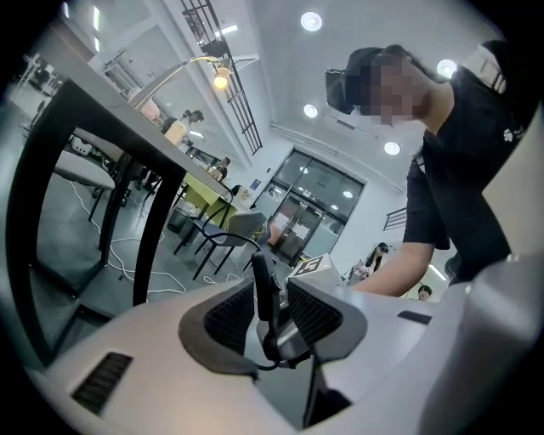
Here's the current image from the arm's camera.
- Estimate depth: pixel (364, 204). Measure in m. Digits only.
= 4.03
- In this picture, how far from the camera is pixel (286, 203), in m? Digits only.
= 4.71
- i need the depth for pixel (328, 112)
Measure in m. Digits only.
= 3.43
